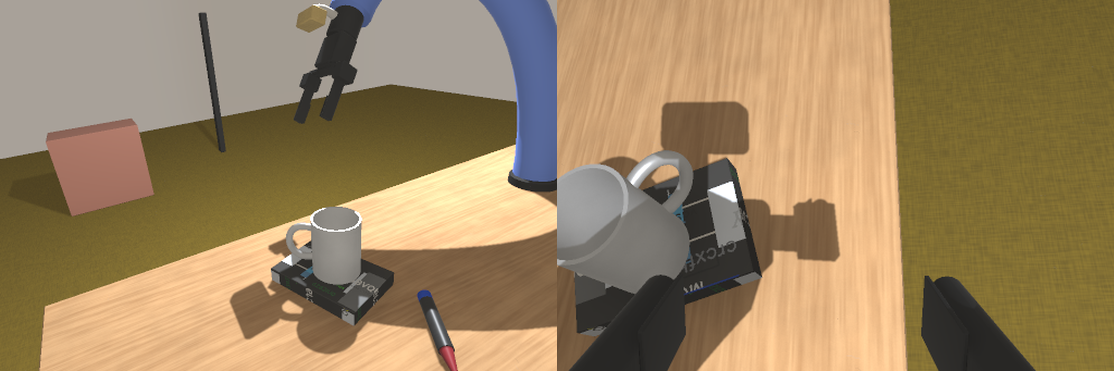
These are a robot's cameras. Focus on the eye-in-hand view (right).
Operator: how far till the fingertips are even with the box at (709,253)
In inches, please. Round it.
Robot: Around 8 inches to go.
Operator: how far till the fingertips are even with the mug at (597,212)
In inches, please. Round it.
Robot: Around 8 inches to go.
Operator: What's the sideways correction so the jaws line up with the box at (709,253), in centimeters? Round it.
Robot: Roughly 7 centimeters left for the box at (709,253).
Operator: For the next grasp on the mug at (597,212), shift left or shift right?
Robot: Pretty sure it's left.
